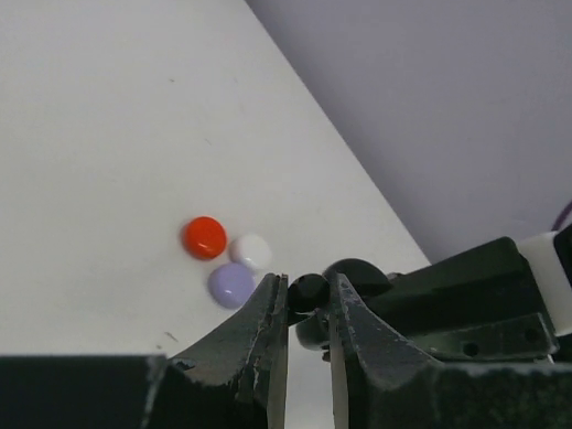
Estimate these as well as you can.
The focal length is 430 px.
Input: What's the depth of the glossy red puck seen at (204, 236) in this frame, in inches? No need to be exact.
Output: The camera is 19 inches from the glossy red puck seen at (204, 236).
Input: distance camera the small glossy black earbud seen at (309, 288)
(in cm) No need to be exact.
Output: 14 centimetres from the camera.
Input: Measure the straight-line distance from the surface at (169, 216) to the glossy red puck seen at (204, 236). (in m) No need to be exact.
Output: roughly 0.05 metres
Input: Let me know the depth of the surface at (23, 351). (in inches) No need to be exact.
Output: That's 13 inches.
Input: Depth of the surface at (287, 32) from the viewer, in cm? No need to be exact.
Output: The surface at (287, 32) sits about 83 centimetres away.
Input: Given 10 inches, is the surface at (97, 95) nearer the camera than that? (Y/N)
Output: N
